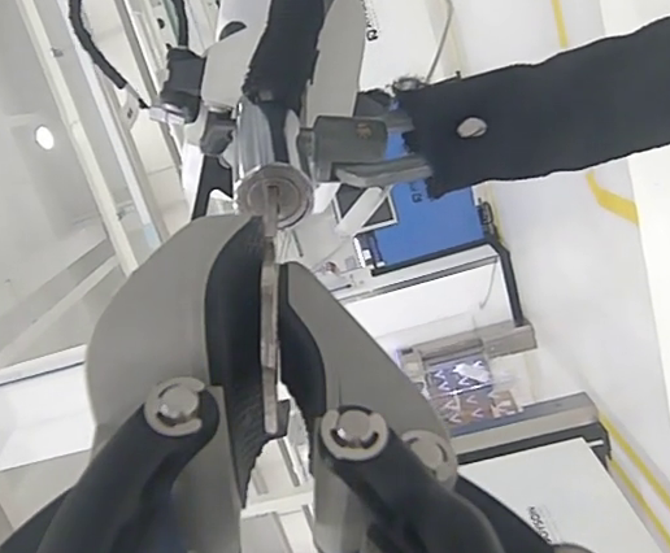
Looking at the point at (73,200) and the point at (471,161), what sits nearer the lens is the point at (471,161).
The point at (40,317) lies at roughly 5.11 m from the camera.
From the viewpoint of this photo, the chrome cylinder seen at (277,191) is 0.15 m away.
